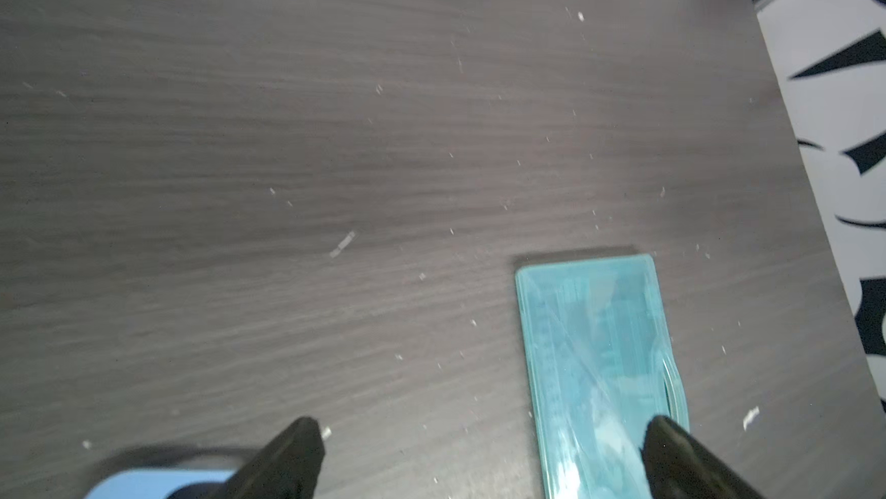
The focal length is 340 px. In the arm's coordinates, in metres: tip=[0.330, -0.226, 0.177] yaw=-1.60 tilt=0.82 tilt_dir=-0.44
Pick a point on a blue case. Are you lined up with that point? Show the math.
Blue case: at (604, 377)
Spot straight below the gripper: (383, 384)
Offset right in the picture ≈ 0.196 m
Offset up in the picture ≈ -0.002 m
Picture right, in the arm's axes = (cos(yaw), sin(yaw)) = (cos(-1.60), sin(-1.60)) = (-0.029, -1.000)
Picture up, in the arm's axes = (-sin(yaw), cos(yaw)) = (1.000, -0.029)
Move = offset right · picture right + offset up · picture up = 0.196 · (-0.029, -1.000) + (-0.002) · (1.000, -0.029) = (-0.008, -0.196) m
New position = tip + move = (0.330, -0.226) + (-0.008, -0.196) = (0.322, -0.422) m
Length of the move = √((-0.008)² + (-0.196)²) = 0.196 m
Lined up (within 0.02 m)? 0.196 ≥ 0.02, so no
